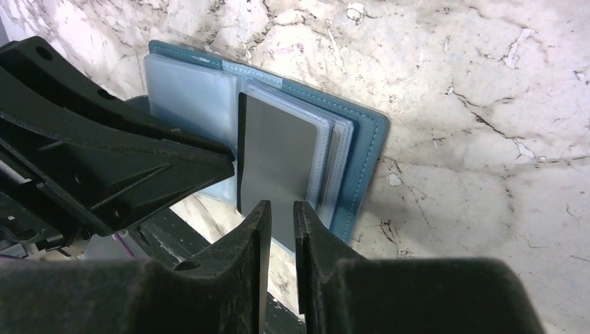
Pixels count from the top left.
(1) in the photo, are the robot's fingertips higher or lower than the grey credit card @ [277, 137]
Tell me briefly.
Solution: The robot's fingertips are lower in the photo.
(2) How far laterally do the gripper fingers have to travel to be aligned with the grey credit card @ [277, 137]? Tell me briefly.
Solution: Should be 0.003 m left.
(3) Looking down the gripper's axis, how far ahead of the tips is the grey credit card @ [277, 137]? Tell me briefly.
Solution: 0.033 m more.
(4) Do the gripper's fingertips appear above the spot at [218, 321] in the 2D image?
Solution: Yes.
